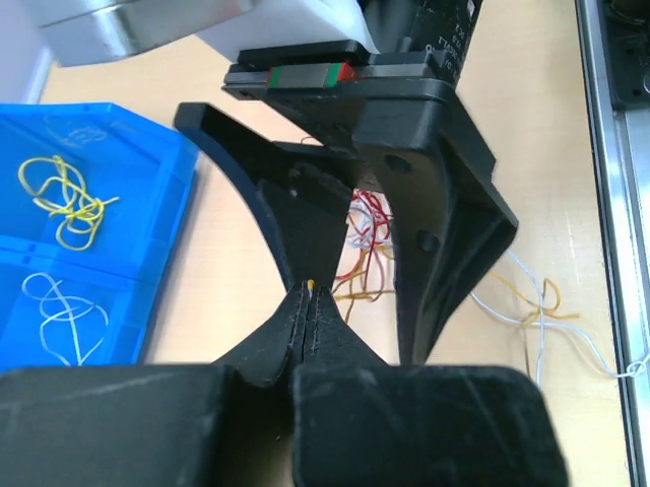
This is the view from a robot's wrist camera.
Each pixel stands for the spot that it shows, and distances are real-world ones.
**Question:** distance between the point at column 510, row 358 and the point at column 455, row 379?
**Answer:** ~306 mm

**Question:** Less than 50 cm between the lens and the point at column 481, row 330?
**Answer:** yes

